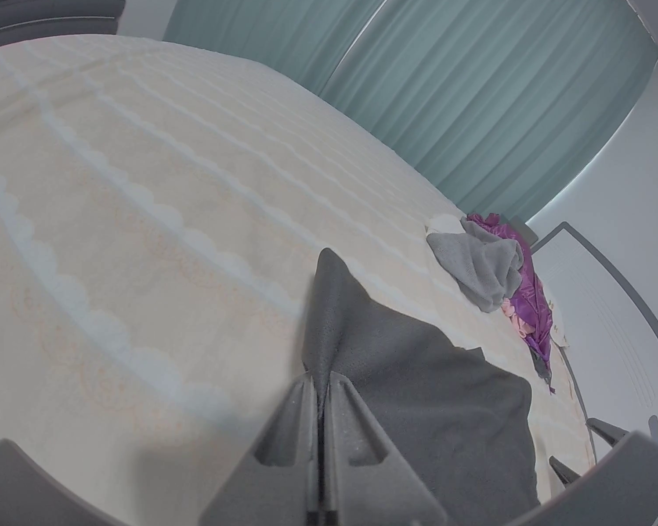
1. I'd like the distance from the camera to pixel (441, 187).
1448 mm
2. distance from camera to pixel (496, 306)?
357 mm
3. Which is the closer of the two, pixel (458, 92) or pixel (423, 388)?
pixel (423, 388)
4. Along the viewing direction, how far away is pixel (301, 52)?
1133 mm
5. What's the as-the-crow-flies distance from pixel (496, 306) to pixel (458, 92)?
1405 mm
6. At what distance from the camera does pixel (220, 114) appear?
267 mm
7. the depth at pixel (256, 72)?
690 mm
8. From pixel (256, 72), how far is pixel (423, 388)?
1044 mm
